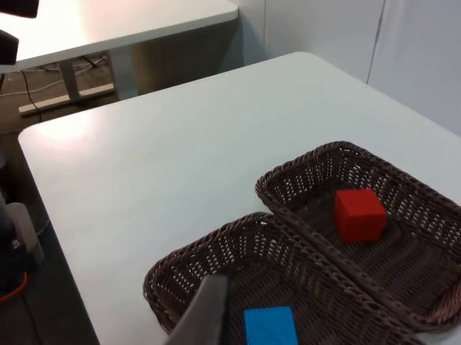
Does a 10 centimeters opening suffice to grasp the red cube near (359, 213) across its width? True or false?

true

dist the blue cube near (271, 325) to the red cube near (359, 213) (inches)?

7.7 inches or so.

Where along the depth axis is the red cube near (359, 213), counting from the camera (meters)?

0.549 meters.

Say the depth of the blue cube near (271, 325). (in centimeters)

Somewhere near 43.7 centimeters.

